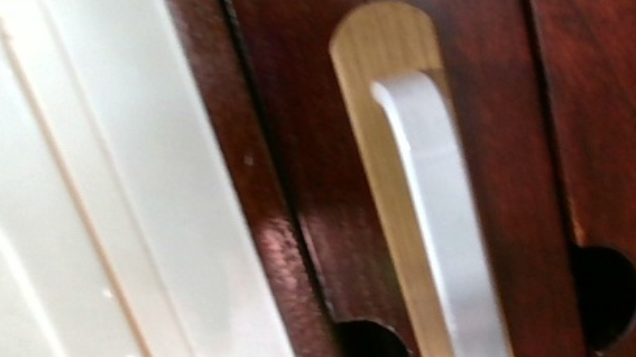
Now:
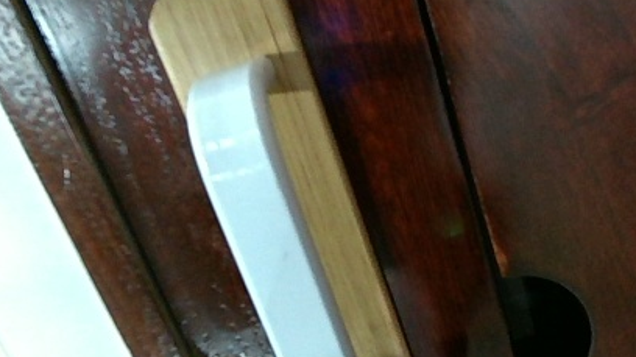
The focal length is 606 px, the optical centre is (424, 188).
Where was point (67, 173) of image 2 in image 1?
[250, 161]
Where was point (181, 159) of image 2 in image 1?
[340, 151]
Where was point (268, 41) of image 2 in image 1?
[421, 59]
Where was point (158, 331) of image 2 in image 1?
[305, 296]
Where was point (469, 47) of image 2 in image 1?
[565, 68]
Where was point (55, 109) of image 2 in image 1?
[247, 110]
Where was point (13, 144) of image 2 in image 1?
[206, 138]
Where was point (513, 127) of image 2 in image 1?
[592, 129]
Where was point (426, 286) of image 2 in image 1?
[520, 255]
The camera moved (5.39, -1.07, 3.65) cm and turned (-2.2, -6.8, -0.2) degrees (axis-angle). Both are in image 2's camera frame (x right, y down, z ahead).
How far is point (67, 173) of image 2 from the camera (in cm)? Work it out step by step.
In image 1: (250, 161)
Lens distortion: small
Corrected for the turn = (250, 161) rotated by (2.2, 6.8, 0.2) degrees = (325, 138)
Shift in x = 325 − 67 = 258 px
Pixels from centre = 325 − 424 = -99 px
Depth = (focal length × move right − pixels from centre × move ahead) / shift = (606 × 5.39 − (-99) × 3.65) / 258 = (3266.34 − (-361.35)) / 258 = 3627.69 / 258 = 14.1 cm
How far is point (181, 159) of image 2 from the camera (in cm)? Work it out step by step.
In image 1: (340, 151)
Lens distortion: small
Corrected for the turn = (340, 151) rotated by (2.2, 6.8, 0.2) degrees = (412, 128)
Shift in x = 412 − 181 = 231 px
Pixels from centre = 412 − 424 = -12 px
Depth = (focal length × move right − pixels from centre × move ahead) / shift = (606 × 5.39 − (-12) × 3.65) / 231 = (3266.34 − (-43.8)) / 231 = 3310.14 / 231 = 14.3 cm
